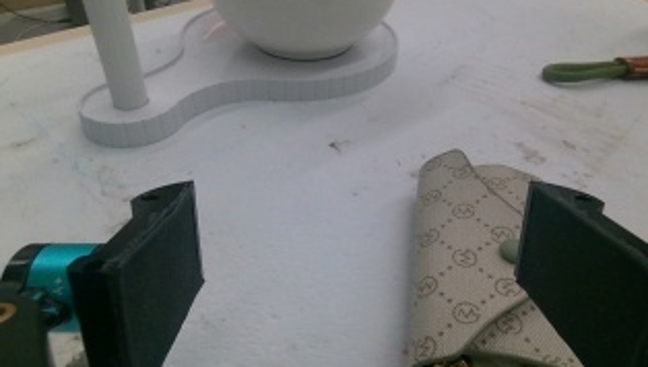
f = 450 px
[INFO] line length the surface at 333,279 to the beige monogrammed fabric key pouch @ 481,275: 6 cm
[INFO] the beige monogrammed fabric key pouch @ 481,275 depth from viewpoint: 16 cm
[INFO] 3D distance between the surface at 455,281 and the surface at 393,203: 8 cm
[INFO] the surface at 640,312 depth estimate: 7 cm
